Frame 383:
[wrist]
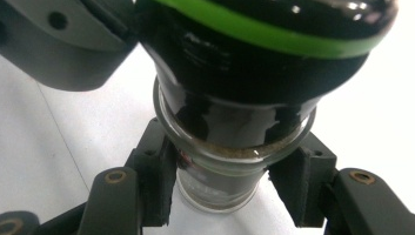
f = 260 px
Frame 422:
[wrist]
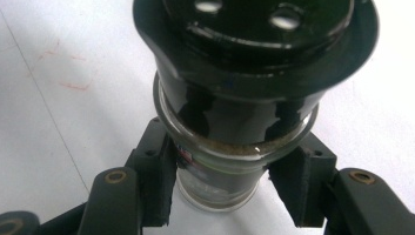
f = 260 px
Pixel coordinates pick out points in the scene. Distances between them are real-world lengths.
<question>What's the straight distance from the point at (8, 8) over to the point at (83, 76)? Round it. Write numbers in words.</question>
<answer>Ten centimetres</answer>
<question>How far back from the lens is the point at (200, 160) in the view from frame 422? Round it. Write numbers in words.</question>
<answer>Six centimetres</answer>
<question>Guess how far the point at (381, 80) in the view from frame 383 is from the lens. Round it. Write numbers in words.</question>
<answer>Seventeen centimetres</answer>
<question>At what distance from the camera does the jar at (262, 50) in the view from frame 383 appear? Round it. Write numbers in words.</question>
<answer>Four centimetres</answer>
